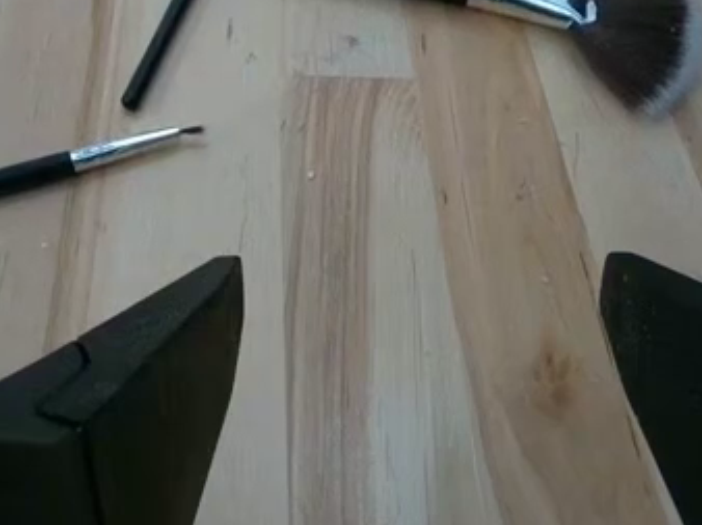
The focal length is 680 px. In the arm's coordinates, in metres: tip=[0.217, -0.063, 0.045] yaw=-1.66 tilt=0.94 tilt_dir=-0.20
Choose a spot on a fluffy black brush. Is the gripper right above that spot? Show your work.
Fluffy black brush: at (638, 21)
Spot straight below the gripper: (369, 383)
Gap right in the image ≈ 0.089 m
Gap up in the image ≈ 0.117 m
Image right, in the arm's axes = (cos(yaw), sin(yaw)) = (cos(-1.66), sin(-1.66)) = (-0.089, -0.996)
Image up, in the arm's axes = (-sin(yaw), cos(yaw)) = (0.996, -0.089)
Move = gap right · image right + gap up · image up = 0.089 · (-0.089, -0.996) + 0.117 · (0.996, -0.089) = (0.109, -0.099) m
Goal = tip + move = (0.217, -0.063) + (0.109, -0.099) = (0.326, -0.162) m
Length of the move = √(0.109² + (-0.099)²) = 0.147 m
Lined up (within 0.02 m)? 0.147 ≥ 0.02, so no
